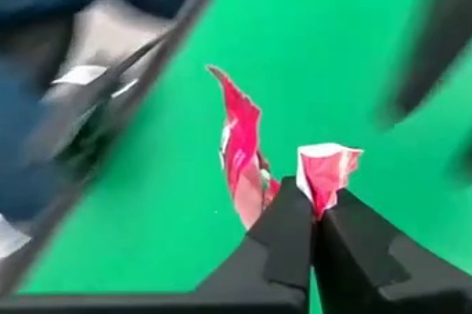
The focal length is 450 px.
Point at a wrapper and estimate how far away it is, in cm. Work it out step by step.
Pixel: (324, 174)
Opposite edges: (296, 181), (348, 181)
Span in the image = 348 - 296 = 52 px
Real span ~ 1.2 cm
Distance from the camera = focal length * real span / span in the image = 450 * 1.2 / 52 = 10.4 cm
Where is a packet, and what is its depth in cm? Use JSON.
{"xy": [240, 158], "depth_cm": 14.2}
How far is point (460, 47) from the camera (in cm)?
12.7
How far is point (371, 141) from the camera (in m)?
0.32
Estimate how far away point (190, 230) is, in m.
0.30
